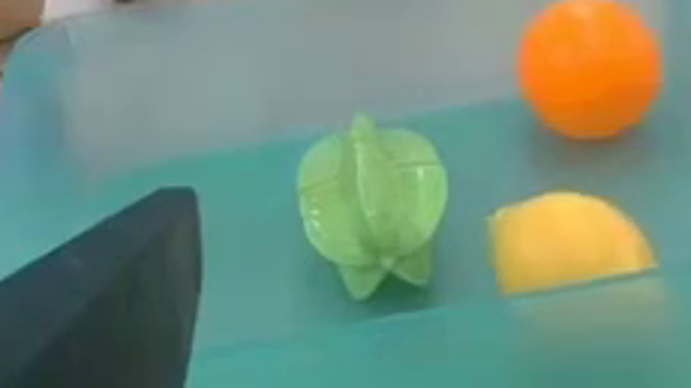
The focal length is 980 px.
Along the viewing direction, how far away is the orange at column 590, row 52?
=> It's about 35.1 centimetres away.
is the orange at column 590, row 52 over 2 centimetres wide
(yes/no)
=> Yes
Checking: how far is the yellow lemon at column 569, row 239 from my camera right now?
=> About 29.2 centimetres.
